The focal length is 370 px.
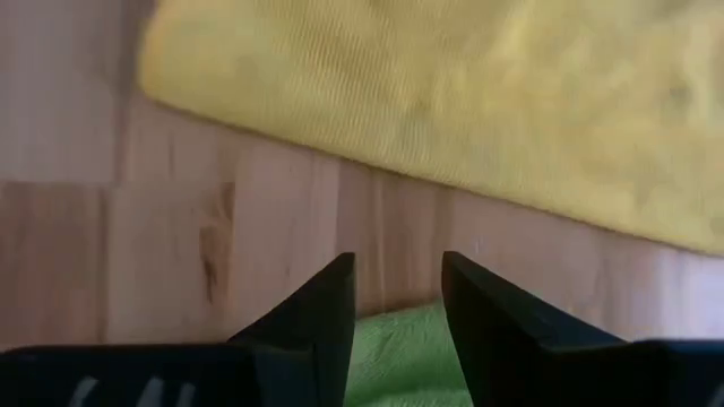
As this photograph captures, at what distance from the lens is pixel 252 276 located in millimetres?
156

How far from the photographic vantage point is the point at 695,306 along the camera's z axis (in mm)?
189

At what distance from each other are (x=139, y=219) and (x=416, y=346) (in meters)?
0.130

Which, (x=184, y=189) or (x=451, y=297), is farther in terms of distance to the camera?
(x=184, y=189)

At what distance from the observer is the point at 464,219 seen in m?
0.173

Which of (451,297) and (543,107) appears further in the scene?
(543,107)

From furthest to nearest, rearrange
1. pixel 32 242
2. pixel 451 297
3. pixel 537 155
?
pixel 537 155, pixel 32 242, pixel 451 297

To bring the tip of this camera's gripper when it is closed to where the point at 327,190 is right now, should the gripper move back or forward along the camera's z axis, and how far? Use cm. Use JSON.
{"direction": "forward", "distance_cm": 5.4}

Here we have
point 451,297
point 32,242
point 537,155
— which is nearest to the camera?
point 451,297

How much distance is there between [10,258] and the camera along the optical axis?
142mm

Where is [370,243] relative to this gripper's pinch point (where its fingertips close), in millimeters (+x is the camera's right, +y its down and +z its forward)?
(-9, -1, 56)

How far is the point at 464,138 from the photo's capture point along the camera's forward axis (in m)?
0.175

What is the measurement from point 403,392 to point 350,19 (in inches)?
6.75

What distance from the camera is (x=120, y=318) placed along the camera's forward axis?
0.147 metres

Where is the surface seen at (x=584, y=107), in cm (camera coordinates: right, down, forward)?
(11.1, -5.0, 18.7)

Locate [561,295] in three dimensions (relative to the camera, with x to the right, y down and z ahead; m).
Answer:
(0.095, 0.044, 0.178)

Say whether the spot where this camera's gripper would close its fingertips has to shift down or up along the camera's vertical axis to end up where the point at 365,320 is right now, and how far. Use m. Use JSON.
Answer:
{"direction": "down", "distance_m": 0.032}

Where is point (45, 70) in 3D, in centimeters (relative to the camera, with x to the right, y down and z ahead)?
(-13.2, -5.5, 14.8)

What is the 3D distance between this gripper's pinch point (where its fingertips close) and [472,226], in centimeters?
7.5

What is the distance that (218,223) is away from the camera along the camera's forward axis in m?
0.155

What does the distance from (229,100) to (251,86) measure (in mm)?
11

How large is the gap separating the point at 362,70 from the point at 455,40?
0.162 feet

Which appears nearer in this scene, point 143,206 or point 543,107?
point 143,206

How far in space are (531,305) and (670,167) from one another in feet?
0.596

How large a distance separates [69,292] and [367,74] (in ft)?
0.507

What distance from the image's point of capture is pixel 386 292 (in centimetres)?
16.4

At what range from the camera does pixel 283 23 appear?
165 mm
